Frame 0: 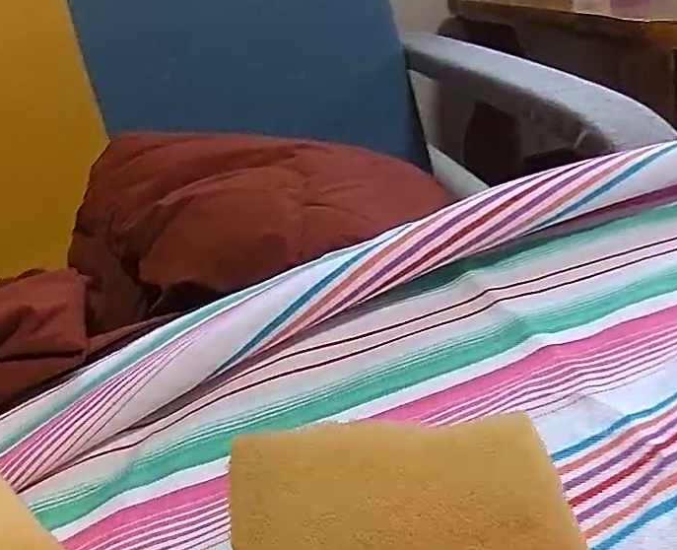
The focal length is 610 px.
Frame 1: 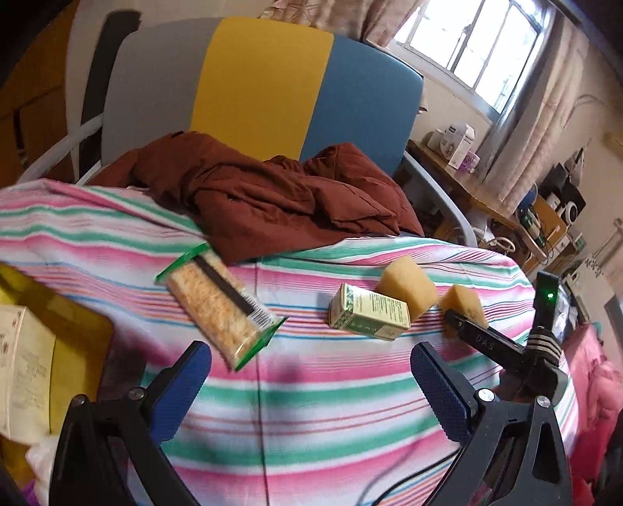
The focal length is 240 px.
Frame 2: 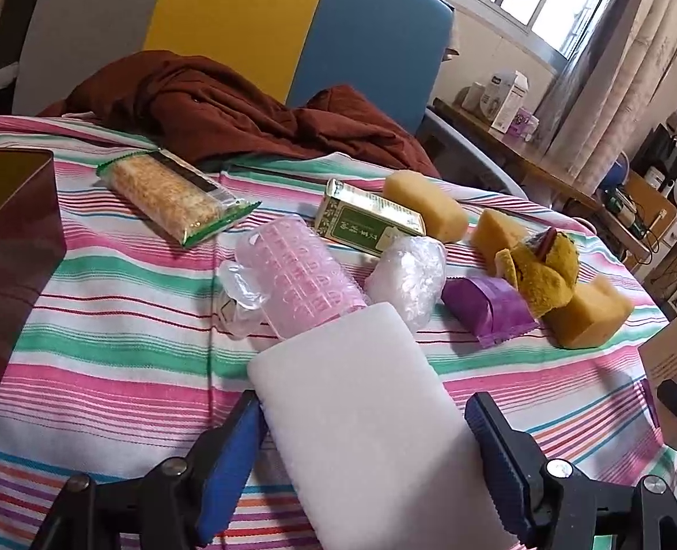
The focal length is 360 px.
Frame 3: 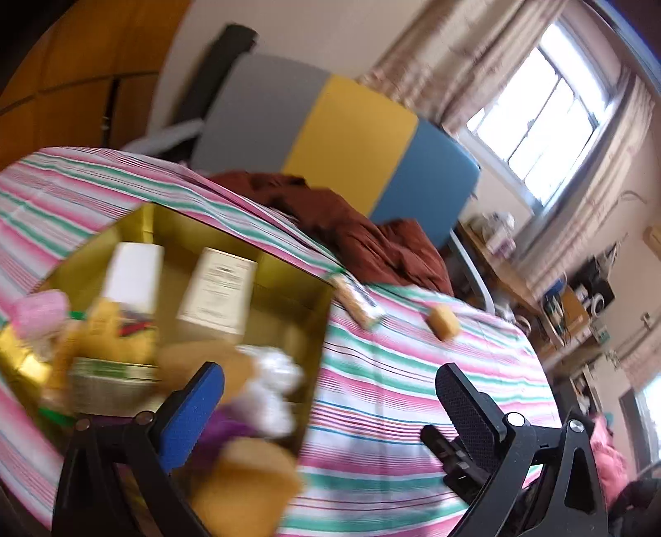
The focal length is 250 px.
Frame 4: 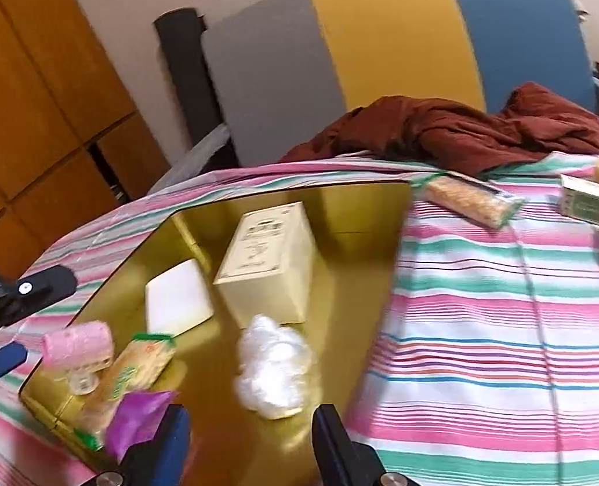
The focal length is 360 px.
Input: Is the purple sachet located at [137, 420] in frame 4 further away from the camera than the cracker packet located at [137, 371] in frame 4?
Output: Nope
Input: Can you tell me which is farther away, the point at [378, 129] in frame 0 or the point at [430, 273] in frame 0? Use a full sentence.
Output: As for the point at [378, 129] in frame 0 and the point at [430, 273] in frame 0, the farther away is the point at [378, 129] in frame 0.
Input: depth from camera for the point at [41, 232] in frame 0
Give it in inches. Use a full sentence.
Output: The distance from the camera to the point at [41, 232] in frame 0 is 27.8 in.
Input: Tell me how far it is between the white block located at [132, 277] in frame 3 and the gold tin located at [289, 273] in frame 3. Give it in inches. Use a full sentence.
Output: Taking depth into account, the white block located at [132, 277] in frame 3 and the gold tin located at [289, 273] in frame 3 are 7.3 in apart.
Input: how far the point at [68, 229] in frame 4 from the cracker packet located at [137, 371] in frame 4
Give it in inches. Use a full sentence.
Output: From the point at [68, 229] in frame 4 to the cracker packet located at [137, 371] in frame 4 it is 39.1 in.
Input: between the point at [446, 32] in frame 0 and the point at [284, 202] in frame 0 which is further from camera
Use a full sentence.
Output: Measured from the camera, the farther of the point at [446, 32] in frame 0 and the point at [284, 202] in frame 0 is the point at [446, 32] in frame 0.
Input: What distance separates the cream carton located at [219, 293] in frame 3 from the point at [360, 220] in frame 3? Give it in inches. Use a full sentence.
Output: distance from the cream carton located at [219, 293] in frame 3 to the point at [360, 220] in frame 3 is roughly 11.2 in
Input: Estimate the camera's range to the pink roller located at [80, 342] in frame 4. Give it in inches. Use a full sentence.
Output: From the lens, the pink roller located at [80, 342] in frame 4 is about 10.0 in away.
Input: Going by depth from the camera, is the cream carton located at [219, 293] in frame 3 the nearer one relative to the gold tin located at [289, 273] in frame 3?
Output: Yep
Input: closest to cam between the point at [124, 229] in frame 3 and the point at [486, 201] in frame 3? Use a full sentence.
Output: Of the two, the point at [124, 229] in frame 3 and the point at [486, 201] in frame 3, the one nearest the camera is the point at [124, 229] in frame 3.
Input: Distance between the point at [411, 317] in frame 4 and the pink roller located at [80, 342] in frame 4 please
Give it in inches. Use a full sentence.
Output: Taking depth into account, the point at [411, 317] in frame 4 and the pink roller located at [80, 342] in frame 4 are 10.5 in apart.
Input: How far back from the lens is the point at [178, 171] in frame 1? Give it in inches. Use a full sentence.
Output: Looking through the camera, the point at [178, 171] in frame 1 is about 8.7 in away.
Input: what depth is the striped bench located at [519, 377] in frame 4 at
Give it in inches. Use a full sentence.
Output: From the lens, the striped bench located at [519, 377] in frame 4 is about 6.6 in away.
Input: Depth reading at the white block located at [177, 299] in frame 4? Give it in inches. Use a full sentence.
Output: The z-distance from the camera to the white block located at [177, 299] in frame 4 is 12.1 in.
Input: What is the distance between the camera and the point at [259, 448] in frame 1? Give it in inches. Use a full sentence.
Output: The distance from the camera to the point at [259, 448] in frame 1 is 4.9 in.
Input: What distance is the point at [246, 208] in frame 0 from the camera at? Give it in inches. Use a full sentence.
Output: The point at [246, 208] in frame 0 has a depth from the camera of 15.5 in.
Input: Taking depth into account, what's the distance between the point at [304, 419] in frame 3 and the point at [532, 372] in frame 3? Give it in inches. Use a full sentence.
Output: The Euclidean distance from the point at [304, 419] in frame 3 to the point at [532, 372] in frame 3 measures 29.4 in.
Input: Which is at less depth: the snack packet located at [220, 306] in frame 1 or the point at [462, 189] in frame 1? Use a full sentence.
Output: The snack packet located at [220, 306] in frame 1 and the point at [462, 189] in frame 1 differ in depth, and the closer of them is the snack packet located at [220, 306] in frame 1.
